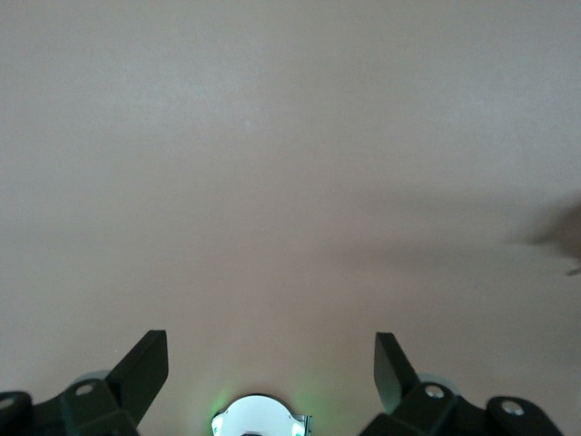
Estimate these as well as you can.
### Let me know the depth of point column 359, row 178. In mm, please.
572 mm

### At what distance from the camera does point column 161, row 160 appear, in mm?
580 mm

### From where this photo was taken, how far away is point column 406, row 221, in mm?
583 mm

